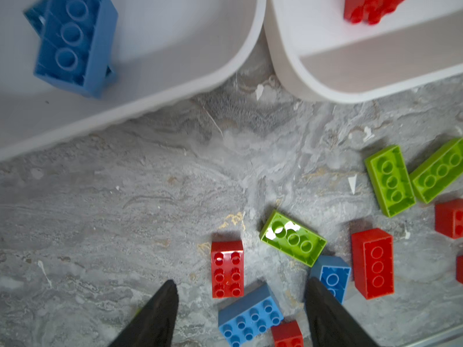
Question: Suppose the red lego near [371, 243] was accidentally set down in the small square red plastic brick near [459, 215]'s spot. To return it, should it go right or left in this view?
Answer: left

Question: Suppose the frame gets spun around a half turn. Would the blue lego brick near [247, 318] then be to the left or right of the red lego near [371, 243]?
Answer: right

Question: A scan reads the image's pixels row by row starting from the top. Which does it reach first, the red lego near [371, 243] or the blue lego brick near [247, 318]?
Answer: the red lego

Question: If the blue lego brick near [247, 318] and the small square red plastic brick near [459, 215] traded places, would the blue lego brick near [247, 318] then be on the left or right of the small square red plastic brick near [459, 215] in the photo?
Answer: right

